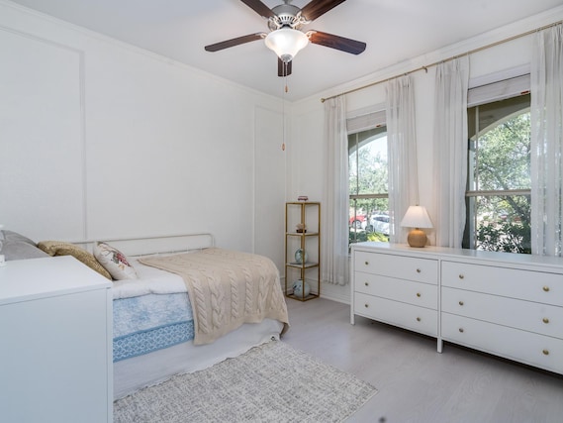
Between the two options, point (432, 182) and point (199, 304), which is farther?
point (432, 182)

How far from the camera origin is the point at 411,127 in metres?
3.24

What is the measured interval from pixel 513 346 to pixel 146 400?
8.13 feet

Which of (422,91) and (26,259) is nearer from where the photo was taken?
(26,259)

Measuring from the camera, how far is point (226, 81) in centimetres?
376

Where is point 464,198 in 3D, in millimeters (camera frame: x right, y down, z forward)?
(1701, -120, 2890)

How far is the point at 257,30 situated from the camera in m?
2.68

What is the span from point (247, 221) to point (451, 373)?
268 centimetres

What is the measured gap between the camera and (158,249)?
127 inches

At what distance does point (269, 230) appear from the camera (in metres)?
4.31

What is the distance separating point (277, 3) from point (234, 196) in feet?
7.16

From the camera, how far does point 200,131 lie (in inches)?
141

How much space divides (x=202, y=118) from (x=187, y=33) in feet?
3.25

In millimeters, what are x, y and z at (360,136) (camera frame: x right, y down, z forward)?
(989, -940, 3868)

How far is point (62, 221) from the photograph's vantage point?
261cm

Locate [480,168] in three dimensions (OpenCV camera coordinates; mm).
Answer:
(1858, -398, 2908)

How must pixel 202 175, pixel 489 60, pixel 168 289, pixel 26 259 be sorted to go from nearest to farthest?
pixel 26 259 < pixel 168 289 < pixel 489 60 < pixel 202 175

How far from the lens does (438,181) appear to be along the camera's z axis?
3009 millimetres

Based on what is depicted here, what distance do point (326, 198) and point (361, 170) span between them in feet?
1.86

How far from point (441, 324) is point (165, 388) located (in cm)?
215

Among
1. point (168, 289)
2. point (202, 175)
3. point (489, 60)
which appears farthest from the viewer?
point (202, 175)

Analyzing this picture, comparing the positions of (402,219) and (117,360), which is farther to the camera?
(402,219)

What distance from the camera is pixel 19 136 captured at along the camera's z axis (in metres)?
2.40
